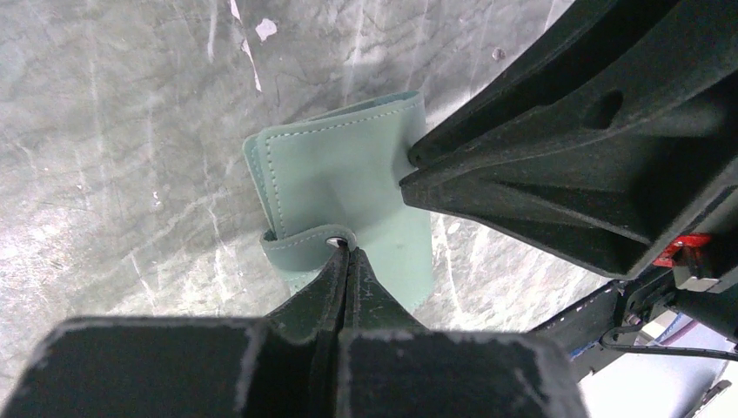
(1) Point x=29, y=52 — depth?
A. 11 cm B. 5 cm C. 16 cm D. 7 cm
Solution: A.
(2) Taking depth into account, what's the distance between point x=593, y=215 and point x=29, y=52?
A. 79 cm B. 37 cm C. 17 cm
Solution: C.
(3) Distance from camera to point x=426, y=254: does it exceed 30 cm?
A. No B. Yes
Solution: A.
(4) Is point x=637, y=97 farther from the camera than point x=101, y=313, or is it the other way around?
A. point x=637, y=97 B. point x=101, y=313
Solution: B.
